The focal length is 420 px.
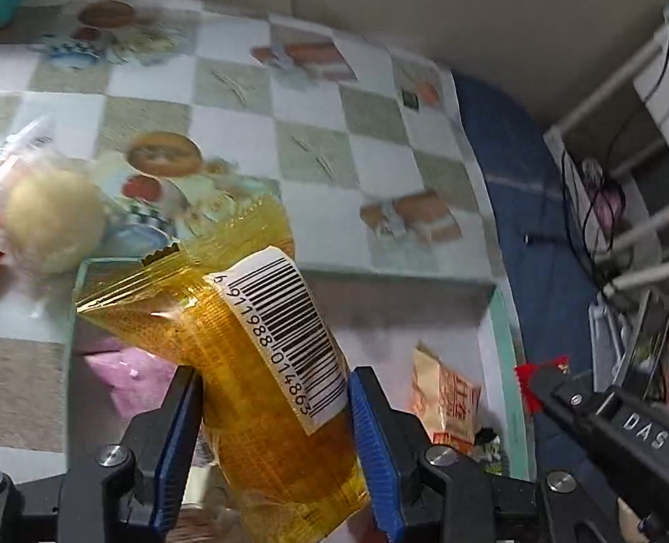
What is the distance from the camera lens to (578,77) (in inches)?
20.24

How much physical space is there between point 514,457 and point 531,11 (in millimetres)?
488

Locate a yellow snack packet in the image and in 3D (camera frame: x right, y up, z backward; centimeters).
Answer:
(260, 368), at (-1.8, -2.5, -10.3)

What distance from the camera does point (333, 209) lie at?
1.009 ft

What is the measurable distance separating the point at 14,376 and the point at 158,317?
0.149 meters

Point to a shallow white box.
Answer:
(498, 328)

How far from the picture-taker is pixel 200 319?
0.335 feet

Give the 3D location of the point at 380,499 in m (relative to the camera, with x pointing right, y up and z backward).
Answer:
(0.011, -0.047, -0.078)

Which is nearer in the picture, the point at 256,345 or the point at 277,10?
the point at 256,345

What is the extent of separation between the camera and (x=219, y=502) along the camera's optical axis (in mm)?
159

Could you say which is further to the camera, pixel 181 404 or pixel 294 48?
pixel 294 48

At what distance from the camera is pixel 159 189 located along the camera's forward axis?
0.252 meters

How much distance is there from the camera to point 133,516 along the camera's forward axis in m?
0.059

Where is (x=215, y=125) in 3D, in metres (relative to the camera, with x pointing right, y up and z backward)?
(-0.086, 0.110, -0.291)

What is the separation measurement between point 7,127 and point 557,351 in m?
0.515

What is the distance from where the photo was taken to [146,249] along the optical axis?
23.5cm

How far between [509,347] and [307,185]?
198 millimetres

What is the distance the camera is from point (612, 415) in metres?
0.127

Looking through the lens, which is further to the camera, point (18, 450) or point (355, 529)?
point (355, 529)
